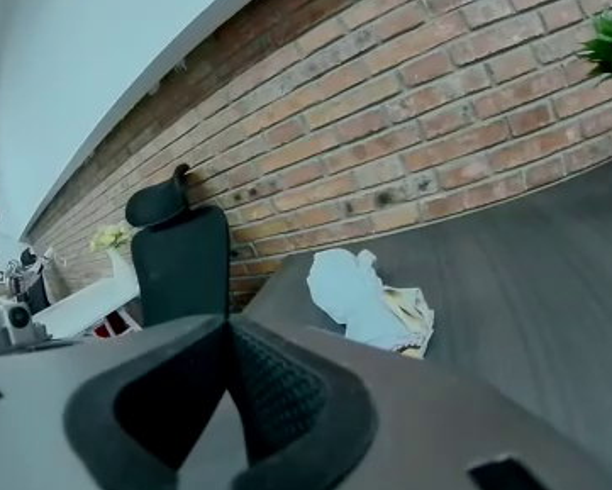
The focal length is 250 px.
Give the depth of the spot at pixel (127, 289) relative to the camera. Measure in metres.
0.934 metres
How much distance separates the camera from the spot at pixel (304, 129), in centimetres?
61.3 centimetres
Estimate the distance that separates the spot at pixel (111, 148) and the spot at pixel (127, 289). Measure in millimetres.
658 millimetres
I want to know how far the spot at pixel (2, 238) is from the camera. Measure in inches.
74.0 inches
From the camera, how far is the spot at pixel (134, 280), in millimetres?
944 millimetres
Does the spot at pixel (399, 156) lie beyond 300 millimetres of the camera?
yes
